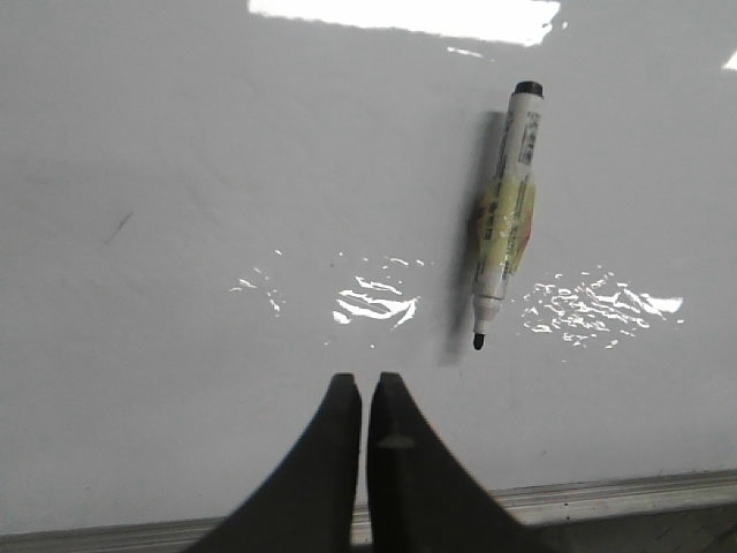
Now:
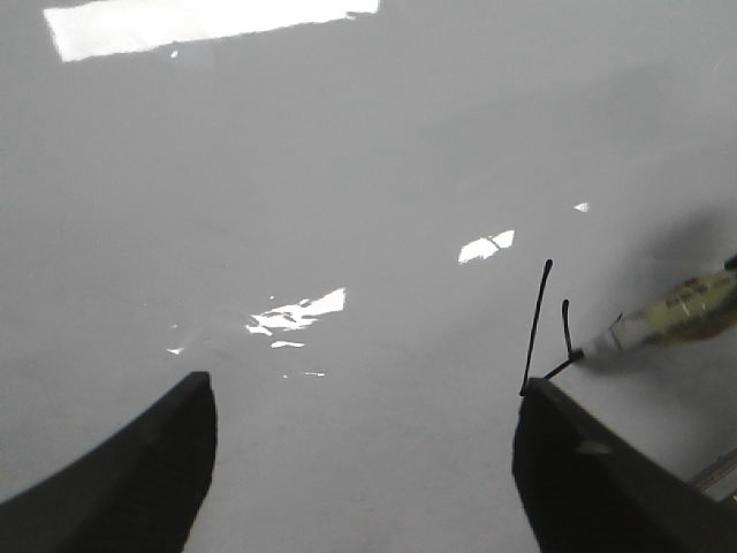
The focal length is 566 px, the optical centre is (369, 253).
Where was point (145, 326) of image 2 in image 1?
[389, 151]
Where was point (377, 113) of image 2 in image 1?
[598, 57]
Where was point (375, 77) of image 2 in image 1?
[606, 29]
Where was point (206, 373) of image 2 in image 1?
on the gripper
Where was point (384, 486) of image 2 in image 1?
[513, 346]
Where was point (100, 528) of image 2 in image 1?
on the gripper
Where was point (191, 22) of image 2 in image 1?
out of view
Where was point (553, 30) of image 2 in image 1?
out of view
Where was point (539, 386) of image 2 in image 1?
on the gripper
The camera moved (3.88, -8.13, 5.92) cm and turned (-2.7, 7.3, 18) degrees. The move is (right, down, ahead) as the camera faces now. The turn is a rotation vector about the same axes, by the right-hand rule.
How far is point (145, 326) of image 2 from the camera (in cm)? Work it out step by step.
Same point in image 1: (389, 151)
Lens distortion: small
With the camera's turn undone = (389, 151) rotated by (2.7, -7.3, -18) degrees = (280, 133)
Parallax in y = 133 - 326 = -193 px
Pixels from centre = 133 - 253 = -120 px
Depth = (focal length * move down - pixels from centre * move ahead) / parallax = (566 * (-8.13) - (-120) * 5.92) / (-193) = (-4601.58 - (-710.4)) / (-193) = -3891.18 / (-193) = 20.2 cm
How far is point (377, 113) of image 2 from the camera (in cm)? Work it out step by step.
Same point in image 1: (598, 57)
Lens distortion: small
With the camera's turn undone = (598, 57) rotated by (2.7, -7.3, -18) degrees = (449, -15)
Parallax in y = -15 - 113 = -128 px
Pixels from centre = -15 - 253 = -268 px
Depth = (focal length * move down - pixels from centre * move ahead) / parallax = (566 * (-8.13) - (-268) * 5.92) / (-128) = (-4601.58 - (-1586.56)) / (-128) = -3015.02 / (-128) = 23.6 cm
